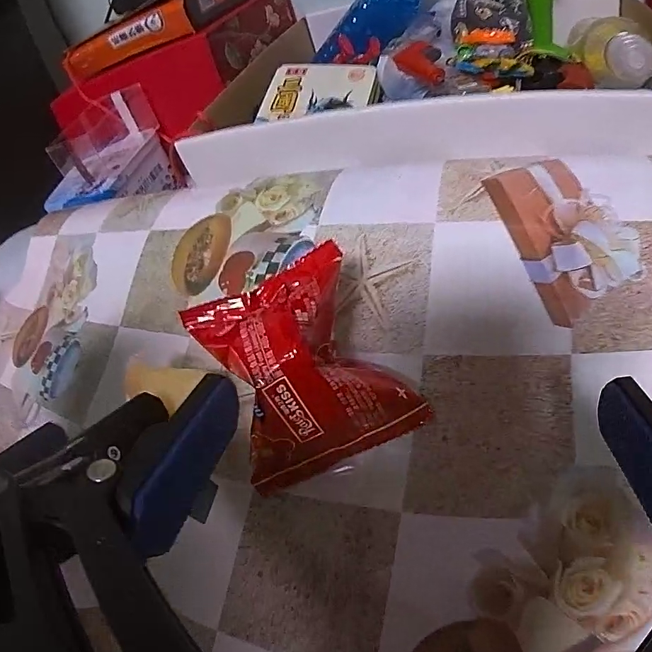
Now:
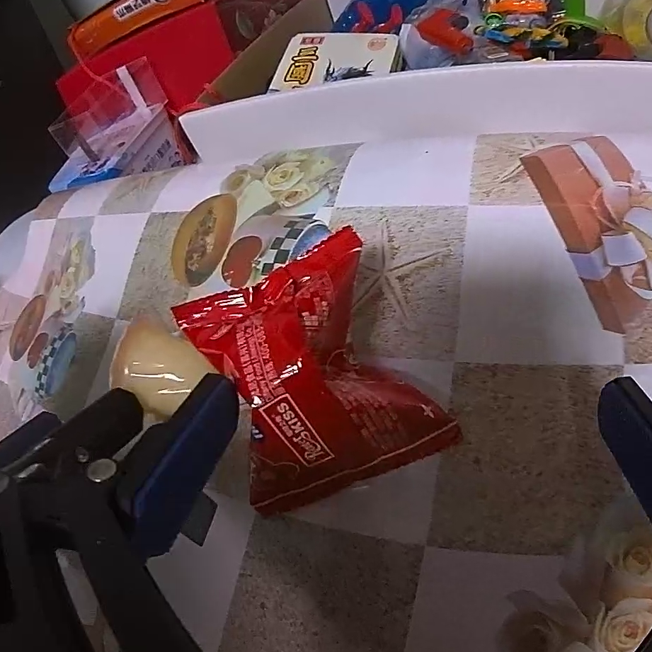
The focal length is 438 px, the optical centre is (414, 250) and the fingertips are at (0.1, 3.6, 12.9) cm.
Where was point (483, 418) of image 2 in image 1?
[449, 401]
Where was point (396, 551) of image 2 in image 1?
[376, 518]
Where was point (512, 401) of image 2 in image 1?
[474, 386]
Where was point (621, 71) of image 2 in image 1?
[578, 100]
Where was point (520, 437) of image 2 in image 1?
[482, 417]
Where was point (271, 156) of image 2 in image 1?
[261, 180]
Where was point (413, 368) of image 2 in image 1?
[387, 361]
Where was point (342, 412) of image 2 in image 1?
[331, 392]
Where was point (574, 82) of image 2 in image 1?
[534, 111]
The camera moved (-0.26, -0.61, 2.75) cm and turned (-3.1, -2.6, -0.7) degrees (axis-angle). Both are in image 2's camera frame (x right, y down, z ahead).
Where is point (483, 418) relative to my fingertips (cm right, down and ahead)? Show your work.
In image 1: (449, 401)
Lens distortion: small
Without the rotation = (449, 401) rotated by (3.1, 2.6, 0.7) degrees = (467, 376)
Shift in y = 376 - 418 = -42 px
Pixels from centre = 376 - 250 = 126 px
Depth = (focal length × move down - pixels from centre × move ahead) / shift = (438 × (-0.61) - 126 × 2.75) / (-42) = (-267.18 - 346.5) / (-42) = -613.68 / (-42) = 14.6 cm
Right of the camera ≈ 2.5 cm
Down from the camera ≈ 6.0 cm
From the fingertips = (right, down, depth) - fingertips = (2.5, 6.0, 14.6) - (0.1, 3.6, 12.9) = (2.4, 2.4, 1.7) cm
Between the fingers? no
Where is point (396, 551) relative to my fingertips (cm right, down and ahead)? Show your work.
In image 1: (376, 518)
Lens distortion: too large to triangulate
Depth by eye ≈ 11.3 cm
Right of the camera ≈ -0.6 cm
Down from the camera ≈ 9.4 cm
From the fingertips = (right, down, depth) - fingertips = (-0.6, 9.4, 11.3) - (0.1, 3.6, 12.9) = (-0.7, 5.8, -1.6) cm
Between the fingers? no
